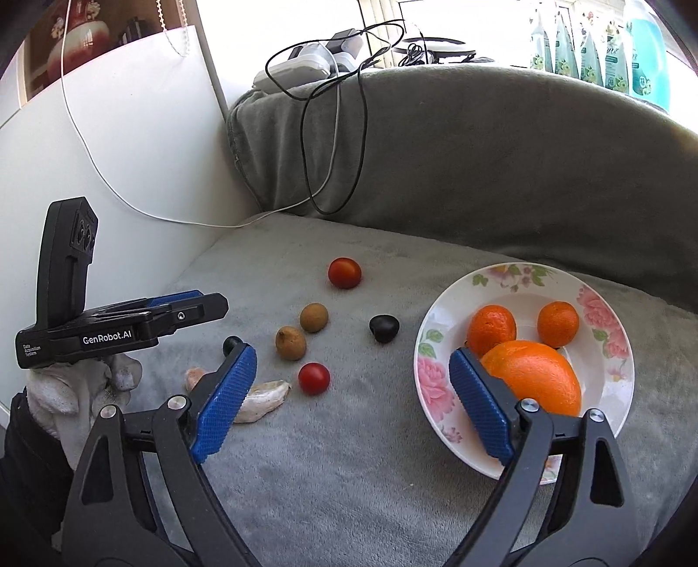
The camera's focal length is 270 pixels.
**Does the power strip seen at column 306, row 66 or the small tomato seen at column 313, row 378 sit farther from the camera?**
the power strip

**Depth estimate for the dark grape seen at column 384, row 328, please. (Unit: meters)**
0.211 m

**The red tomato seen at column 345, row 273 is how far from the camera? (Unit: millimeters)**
267 mm

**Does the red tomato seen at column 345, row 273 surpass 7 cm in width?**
no

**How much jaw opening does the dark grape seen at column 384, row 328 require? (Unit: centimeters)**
2.3 cm

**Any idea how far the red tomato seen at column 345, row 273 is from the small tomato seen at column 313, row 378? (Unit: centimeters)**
11.4 cm

